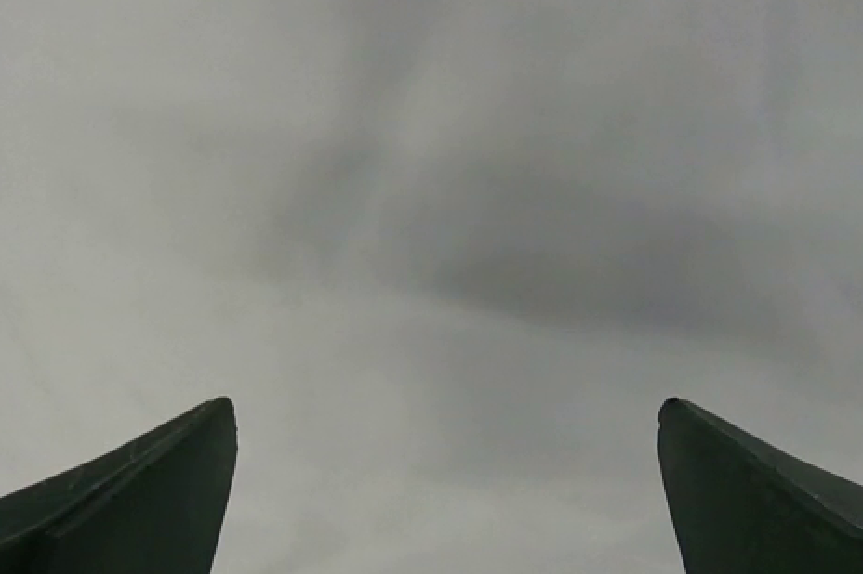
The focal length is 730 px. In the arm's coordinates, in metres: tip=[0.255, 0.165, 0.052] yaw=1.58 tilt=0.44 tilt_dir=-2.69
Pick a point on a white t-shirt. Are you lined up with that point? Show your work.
White t-shirt: pixel (447, 166)
Going straight down, the gripper lands at: (480, 316)
Gap right in the picture ≈ -0.008 m
Gap up in the picture ≈ 0.039 m
Picture right, in the arm's axes = (cos(yaw), sin(yaw)) = (cos(1.58), sin(1.58)) = (-0.009, 1.000)
Picture up, in the arm's axes = (-sin(yaw), cos(yaw)) = (-1.000, -0.009)
Move = gap right × picture right + gap up × picture up = -0.008 × (-0.009, 1.000) + 0.039 × (-1.000, -0.009) = (-0.039, -0.008) m
New position = tip + move = (0.255, 0.165) + (-0.039, -0.008) = (0.216, 0.157) m
Distance to move = √((-0.039)² + (-0.008)²) = 0.040 m
Lined up (within 0.02 m)? 0.040 ≥ 0.02, so no
